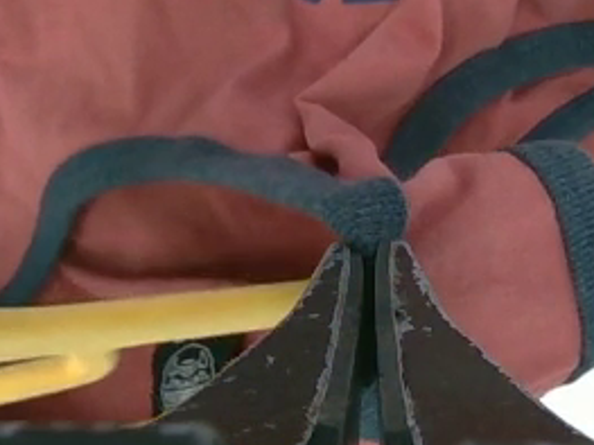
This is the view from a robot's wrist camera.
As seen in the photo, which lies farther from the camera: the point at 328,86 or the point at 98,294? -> The point at 98,294.
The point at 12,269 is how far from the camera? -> 35.4cm.
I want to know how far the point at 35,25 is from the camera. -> 32.5cm.
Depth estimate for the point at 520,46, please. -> 29.4cm.
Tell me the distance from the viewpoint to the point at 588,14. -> 27.8cm.
